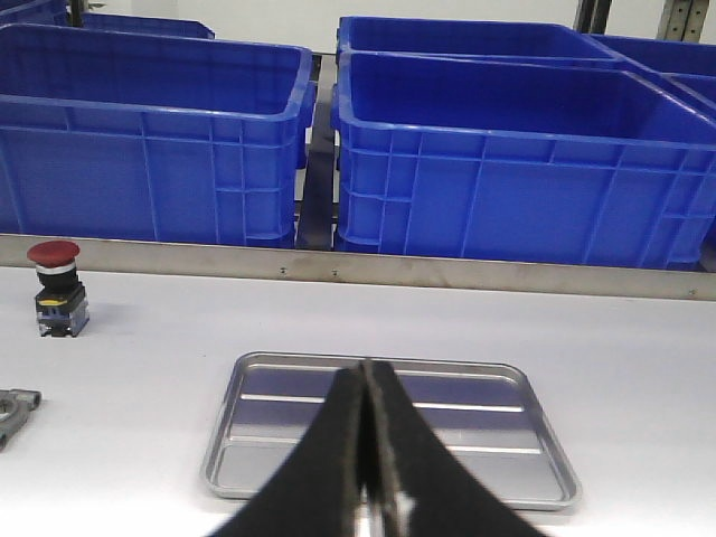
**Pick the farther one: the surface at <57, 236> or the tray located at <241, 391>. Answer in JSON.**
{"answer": "surface at <57, 236>"}

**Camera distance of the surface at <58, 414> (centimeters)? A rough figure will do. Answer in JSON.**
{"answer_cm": 39}

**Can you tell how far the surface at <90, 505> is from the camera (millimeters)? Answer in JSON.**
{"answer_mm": 321}

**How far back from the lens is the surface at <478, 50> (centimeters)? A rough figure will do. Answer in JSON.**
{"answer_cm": 110}

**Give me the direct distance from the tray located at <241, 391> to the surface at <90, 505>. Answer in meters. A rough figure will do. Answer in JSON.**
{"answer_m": 0.13}

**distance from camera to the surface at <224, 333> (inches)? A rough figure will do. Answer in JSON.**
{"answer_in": 20}

